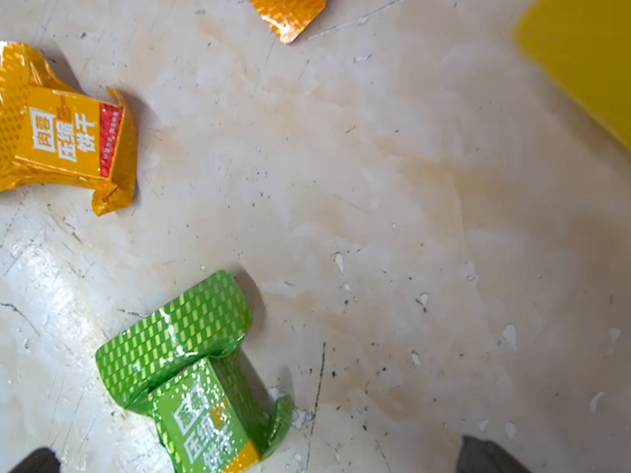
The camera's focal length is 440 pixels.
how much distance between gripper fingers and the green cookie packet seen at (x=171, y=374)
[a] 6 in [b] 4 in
b
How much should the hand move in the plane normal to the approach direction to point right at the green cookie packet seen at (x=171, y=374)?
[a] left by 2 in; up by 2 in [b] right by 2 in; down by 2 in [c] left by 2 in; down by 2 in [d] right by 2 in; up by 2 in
c
